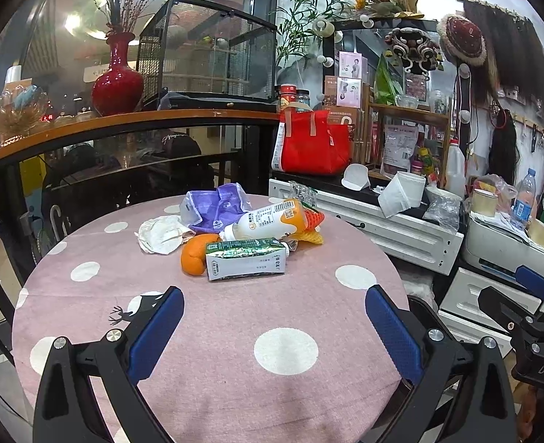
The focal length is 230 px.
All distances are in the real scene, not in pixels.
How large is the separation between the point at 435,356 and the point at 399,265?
33.57 inches

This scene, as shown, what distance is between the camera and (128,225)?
1.627 ft

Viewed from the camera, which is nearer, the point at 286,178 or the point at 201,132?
the point at 286,178

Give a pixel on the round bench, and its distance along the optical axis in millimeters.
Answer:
[220,392], 165 millimeters

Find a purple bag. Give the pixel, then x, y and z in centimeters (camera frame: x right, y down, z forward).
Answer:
(212, 207), at (-12.1, -2.9, 44.8)

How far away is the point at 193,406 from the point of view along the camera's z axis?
145mm

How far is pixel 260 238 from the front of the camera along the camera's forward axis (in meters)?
0.37

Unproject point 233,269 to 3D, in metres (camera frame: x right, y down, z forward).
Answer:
(-0.057, 0.071, 0.322)

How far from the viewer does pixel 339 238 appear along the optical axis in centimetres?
47.7

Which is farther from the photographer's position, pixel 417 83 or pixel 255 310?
pixel 417 83

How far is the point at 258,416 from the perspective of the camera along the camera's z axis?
143mm

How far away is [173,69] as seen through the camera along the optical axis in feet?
2.36

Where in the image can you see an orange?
(194, 253)

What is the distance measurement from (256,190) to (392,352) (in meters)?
1.46

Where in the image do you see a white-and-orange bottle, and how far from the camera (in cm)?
(265, 220), 36.4 cm

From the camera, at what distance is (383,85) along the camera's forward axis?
674 mm

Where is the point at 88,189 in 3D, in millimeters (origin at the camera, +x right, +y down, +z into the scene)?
(-957, -173, 870)

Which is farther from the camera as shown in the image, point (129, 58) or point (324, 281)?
point (129, 58)

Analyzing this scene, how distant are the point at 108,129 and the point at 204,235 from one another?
0.43 meters

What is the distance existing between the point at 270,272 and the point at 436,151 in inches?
33.91

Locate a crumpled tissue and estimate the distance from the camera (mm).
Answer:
(161, 233), 421 mm

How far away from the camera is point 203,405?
0.15m

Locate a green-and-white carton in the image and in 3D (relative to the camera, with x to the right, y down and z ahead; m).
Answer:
(246, 259), at (-0.037, 0.055, 0.323)
